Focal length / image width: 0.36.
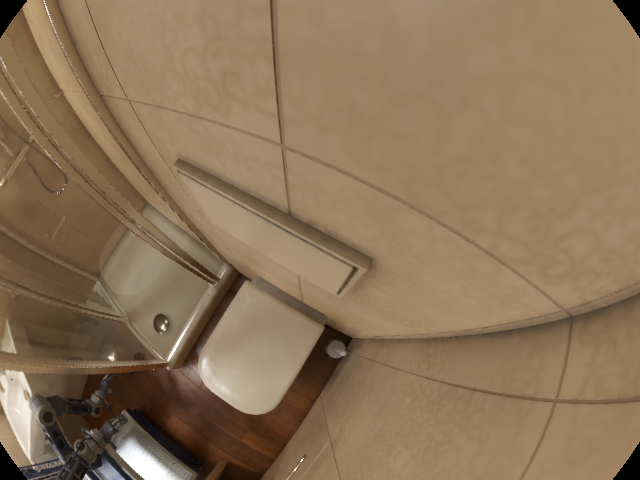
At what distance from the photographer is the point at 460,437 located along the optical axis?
165mm

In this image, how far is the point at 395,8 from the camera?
2.05 inches

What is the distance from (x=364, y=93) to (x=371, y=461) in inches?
20.83

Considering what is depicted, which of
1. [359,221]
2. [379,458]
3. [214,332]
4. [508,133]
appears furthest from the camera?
[214,332]

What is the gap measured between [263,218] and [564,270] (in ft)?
1.004

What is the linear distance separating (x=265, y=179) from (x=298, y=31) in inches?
6.16

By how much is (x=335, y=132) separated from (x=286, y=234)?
0.518 ft

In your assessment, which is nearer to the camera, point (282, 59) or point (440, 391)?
point (282, 59)

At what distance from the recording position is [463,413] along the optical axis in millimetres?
192

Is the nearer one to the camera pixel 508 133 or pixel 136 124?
pixel 508 133

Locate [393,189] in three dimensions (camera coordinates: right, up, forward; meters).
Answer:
(0.049, 0.034, 0.145)

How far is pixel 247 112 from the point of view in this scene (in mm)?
148

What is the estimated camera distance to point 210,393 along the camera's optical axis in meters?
1.016

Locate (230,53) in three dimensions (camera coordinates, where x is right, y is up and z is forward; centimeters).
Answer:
(-5.7, 11.9, 10.3)

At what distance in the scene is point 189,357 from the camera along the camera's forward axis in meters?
1.091

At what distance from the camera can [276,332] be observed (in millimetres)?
797

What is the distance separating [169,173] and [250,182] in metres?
0.295

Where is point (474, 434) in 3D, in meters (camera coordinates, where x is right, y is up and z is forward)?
(0.178, -0.224, 0.150)

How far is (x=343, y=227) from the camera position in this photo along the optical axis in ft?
0.735

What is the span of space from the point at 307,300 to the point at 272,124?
70.9cm

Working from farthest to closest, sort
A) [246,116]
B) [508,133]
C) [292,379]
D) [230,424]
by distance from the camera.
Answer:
[230,424] → [292,379] → [246,116] → [508,133]

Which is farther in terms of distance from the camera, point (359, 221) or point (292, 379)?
point (292, 379)

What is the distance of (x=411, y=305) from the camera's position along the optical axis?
30.8cm
